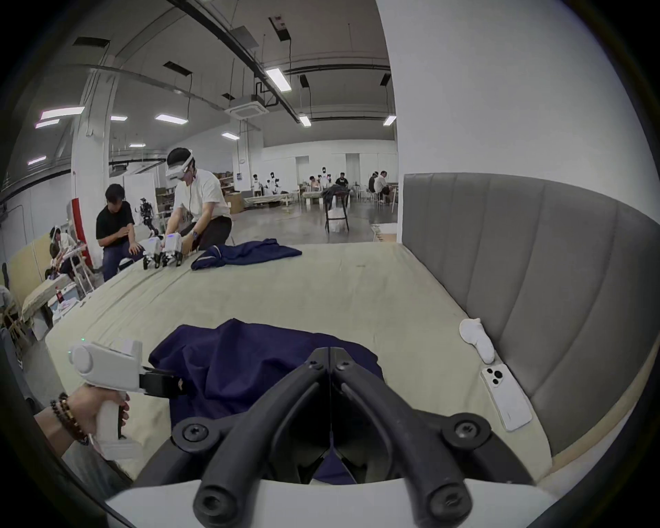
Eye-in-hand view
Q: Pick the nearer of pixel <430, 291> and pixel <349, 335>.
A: Pixel <349, 335>.
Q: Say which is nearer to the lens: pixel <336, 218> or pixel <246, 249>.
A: Pixel <246, 249>.
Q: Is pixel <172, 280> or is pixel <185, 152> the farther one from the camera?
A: Pixel <185, 152>.
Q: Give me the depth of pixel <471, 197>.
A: 409 mm.
